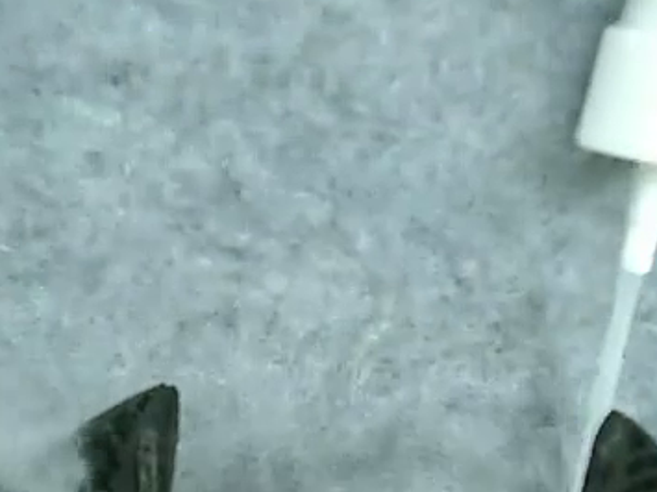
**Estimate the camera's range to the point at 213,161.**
Roughly 13.3 cm from the viewpoint.

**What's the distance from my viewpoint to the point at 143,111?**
The camera is 12.9 cm from the point at 143,111.

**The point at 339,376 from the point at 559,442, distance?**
Around 4.1 cm, point to point.

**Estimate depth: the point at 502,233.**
Its depth is about 13.9 cm.

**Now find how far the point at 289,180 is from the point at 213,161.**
About 1.3 cm, straight-line.

